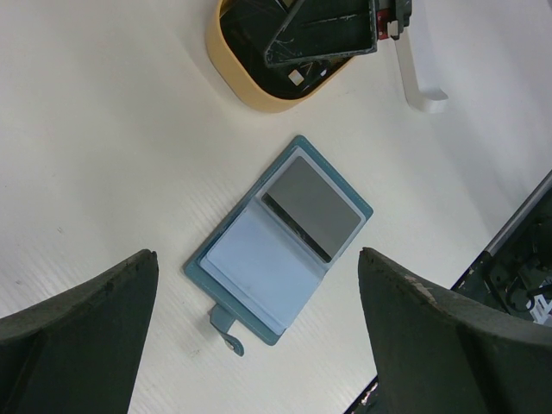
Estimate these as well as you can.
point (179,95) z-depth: 30 centimetres.
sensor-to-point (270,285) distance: 31 centimetres.
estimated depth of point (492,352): 6 centimetres.
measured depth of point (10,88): 25 centimetres.
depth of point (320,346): 34 centimetres.
